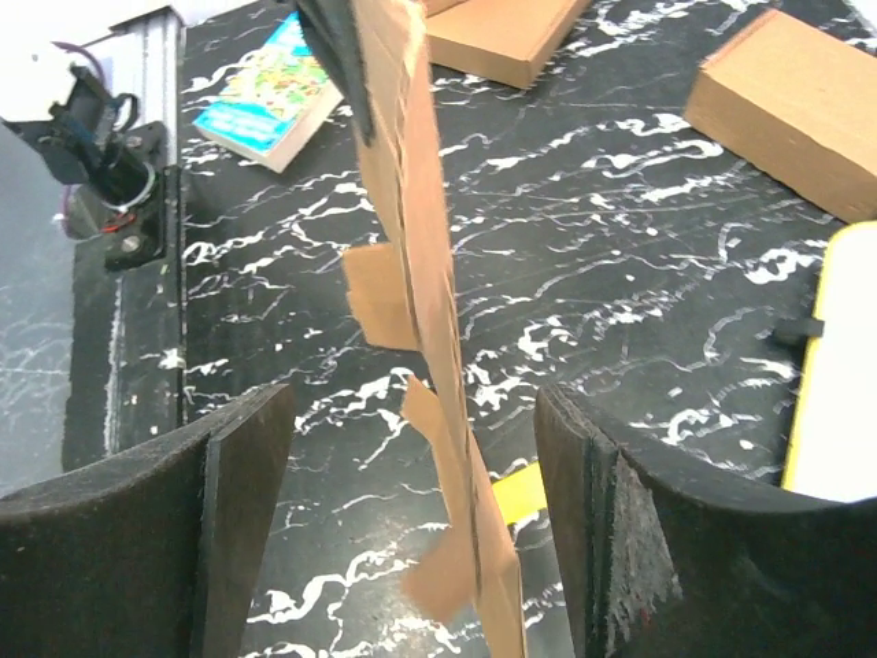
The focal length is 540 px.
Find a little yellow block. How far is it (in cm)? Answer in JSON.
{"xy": [518, 492], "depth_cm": 39.3}
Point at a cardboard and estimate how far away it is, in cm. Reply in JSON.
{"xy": [784, 96], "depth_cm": 42.9}
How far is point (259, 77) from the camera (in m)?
0.61
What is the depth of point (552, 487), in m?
0.13
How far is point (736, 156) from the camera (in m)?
0.47
